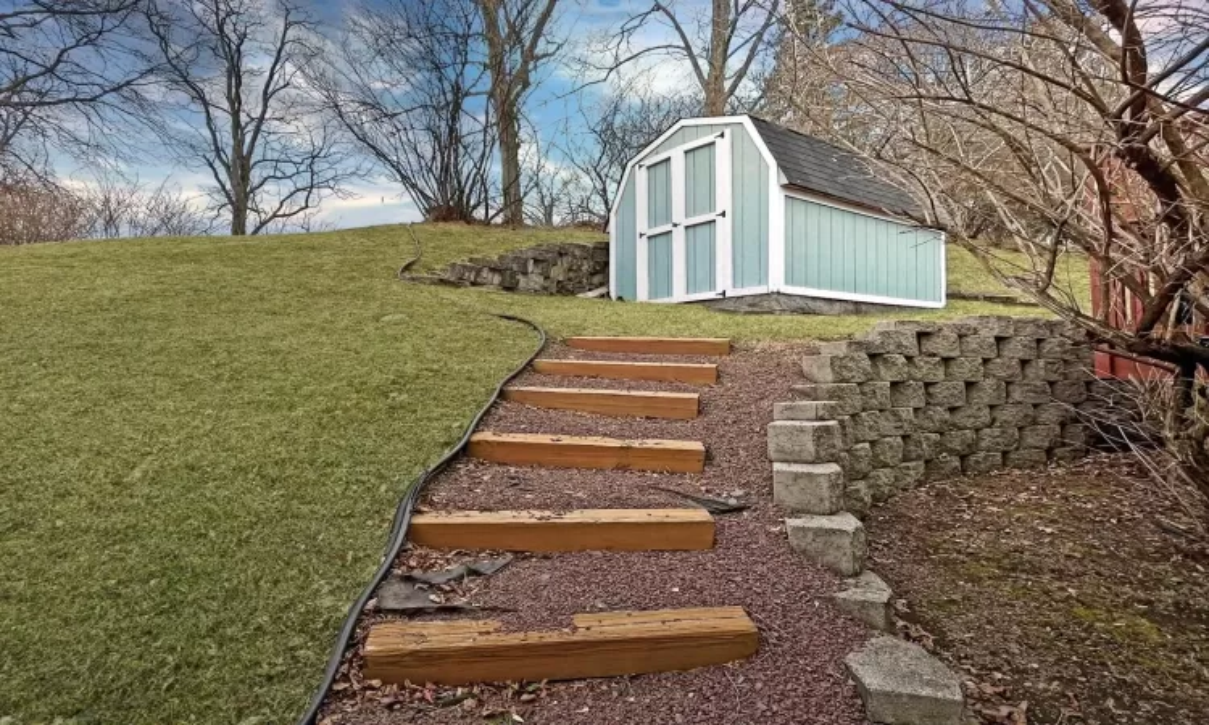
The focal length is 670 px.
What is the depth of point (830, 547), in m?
2.346
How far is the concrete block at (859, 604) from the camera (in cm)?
209.6
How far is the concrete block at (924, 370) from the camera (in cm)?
409.8
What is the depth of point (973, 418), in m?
4.336
